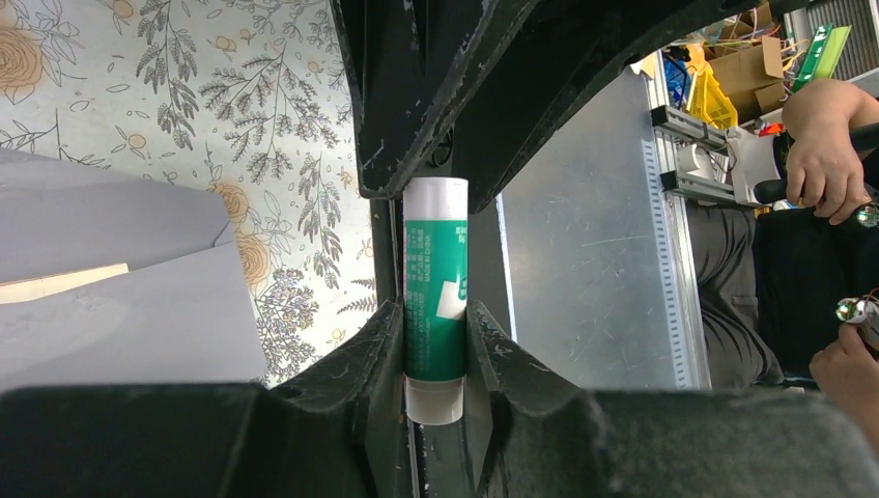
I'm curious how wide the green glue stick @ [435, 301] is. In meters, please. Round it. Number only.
0.02
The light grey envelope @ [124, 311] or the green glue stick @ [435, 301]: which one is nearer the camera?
green glue stick
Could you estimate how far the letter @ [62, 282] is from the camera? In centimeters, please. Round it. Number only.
25
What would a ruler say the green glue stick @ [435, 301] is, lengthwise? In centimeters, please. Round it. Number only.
7
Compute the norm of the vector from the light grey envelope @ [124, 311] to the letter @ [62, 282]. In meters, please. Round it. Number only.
0.03
